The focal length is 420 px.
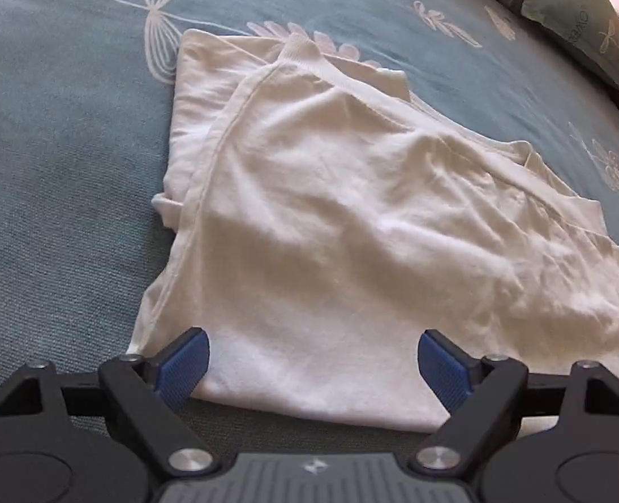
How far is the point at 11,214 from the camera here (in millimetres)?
153

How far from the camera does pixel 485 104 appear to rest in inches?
16.10

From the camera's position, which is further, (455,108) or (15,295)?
(455,108)

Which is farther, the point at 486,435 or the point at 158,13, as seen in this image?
the point at 158,13

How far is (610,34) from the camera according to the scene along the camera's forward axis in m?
0.76

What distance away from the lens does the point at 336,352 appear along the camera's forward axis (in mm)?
181

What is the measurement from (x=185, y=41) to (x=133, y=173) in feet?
0.37

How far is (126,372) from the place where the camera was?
0.289 feet

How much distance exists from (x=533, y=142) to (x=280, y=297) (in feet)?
1.27

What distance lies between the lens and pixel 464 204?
0.26 metres

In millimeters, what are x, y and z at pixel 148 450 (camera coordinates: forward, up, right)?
(63, -34, -28)

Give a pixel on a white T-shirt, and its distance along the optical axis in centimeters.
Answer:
(365,223), 21.1 centimeters

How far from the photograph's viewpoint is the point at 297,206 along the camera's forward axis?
19.9 cm

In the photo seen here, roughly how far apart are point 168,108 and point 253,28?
125 millimetres

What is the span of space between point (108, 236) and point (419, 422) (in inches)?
6.47

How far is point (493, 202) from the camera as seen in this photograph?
279 mm

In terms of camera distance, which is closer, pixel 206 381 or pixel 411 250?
pixel 206 381

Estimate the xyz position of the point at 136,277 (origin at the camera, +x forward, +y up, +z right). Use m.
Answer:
(0.169, -0.011, -0.074)

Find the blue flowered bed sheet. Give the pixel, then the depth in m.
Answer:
(8, 138), 0.165 m
